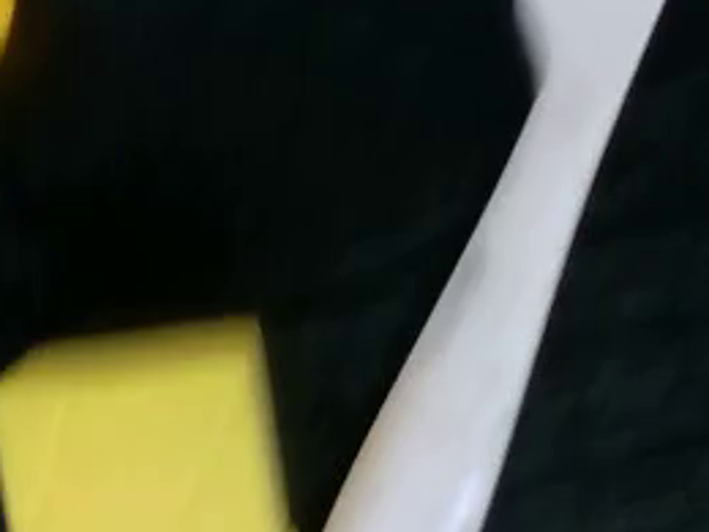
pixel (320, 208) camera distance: 10.8 in.
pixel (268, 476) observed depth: 9.4 in.
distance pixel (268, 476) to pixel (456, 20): 3.3 in.
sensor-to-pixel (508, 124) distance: 10.8 in.
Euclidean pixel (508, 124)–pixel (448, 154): 0.4 in.
